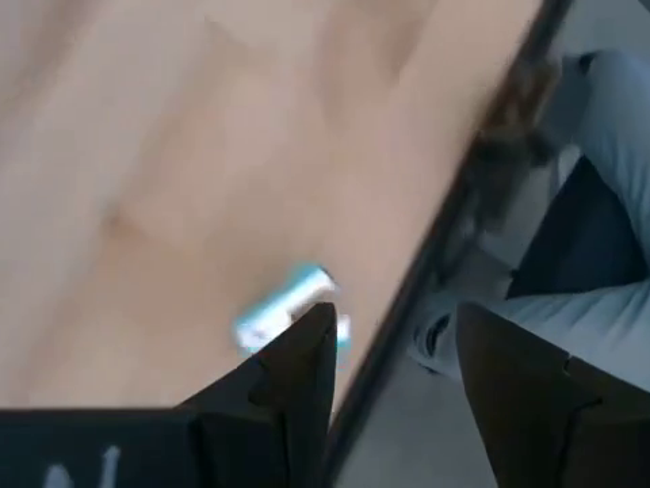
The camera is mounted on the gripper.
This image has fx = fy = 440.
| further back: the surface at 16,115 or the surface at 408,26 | surface at 408,26 |
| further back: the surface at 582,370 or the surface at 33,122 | surface at 33,122 |
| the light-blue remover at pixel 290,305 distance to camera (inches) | 9.1 |
